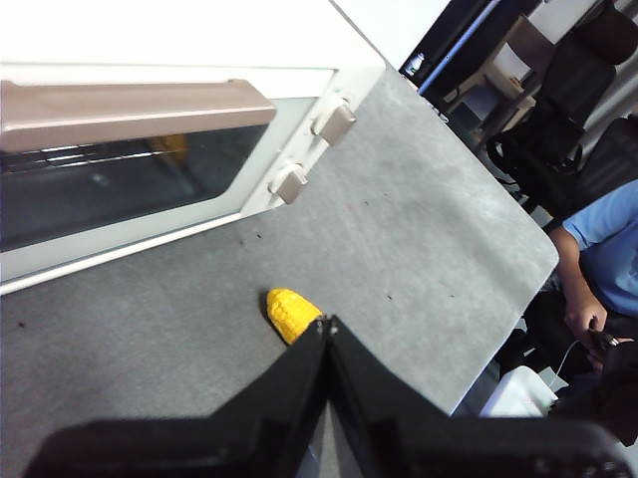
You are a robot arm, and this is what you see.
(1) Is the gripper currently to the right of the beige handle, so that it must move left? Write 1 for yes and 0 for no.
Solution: 1
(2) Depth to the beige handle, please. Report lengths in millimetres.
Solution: 155 mm.
